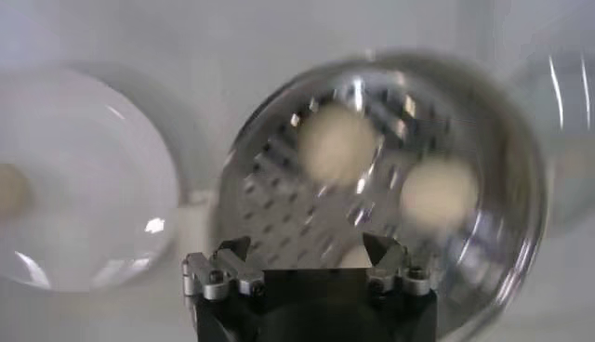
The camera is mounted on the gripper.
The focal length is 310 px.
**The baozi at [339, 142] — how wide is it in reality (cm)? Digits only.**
7.5

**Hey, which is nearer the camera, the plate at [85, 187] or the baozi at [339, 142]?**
baozi

